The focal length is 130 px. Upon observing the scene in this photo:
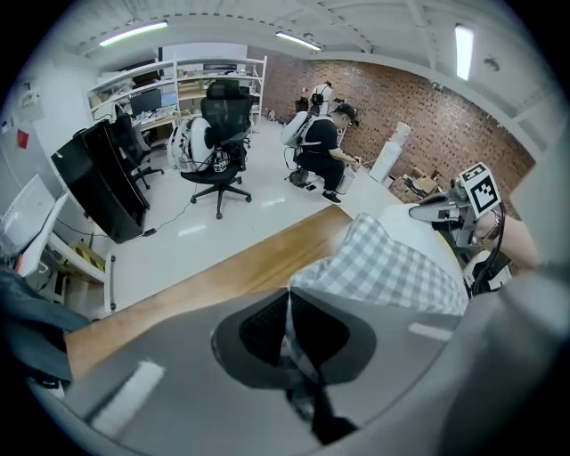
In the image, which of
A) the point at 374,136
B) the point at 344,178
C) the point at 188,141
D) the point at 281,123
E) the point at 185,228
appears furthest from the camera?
the point at 281,123

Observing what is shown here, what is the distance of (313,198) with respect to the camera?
1.667m

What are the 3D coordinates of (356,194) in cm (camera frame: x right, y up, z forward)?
(106.5, 45.0, 195.5)

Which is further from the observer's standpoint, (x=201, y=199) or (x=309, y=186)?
(x=309, y=186)

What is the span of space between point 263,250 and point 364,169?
3.288m

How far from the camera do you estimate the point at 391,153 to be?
6.741 ft

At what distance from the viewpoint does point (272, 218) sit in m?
1.344

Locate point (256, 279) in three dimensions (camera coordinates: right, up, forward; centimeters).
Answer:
(-6.8, -12.1, 27.5)

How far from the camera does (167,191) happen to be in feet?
4.288

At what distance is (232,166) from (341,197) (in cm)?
144.8

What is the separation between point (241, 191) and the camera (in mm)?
1373

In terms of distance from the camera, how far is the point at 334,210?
0.475 metres

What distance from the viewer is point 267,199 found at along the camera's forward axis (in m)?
1.503

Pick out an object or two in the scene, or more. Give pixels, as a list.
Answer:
- checked pillowcase (391, 267)

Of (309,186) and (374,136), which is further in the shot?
(374,136)

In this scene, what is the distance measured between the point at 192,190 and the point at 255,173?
33.28 inches

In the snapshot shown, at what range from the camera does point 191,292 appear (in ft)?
0.738

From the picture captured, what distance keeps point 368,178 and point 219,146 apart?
2678 mm
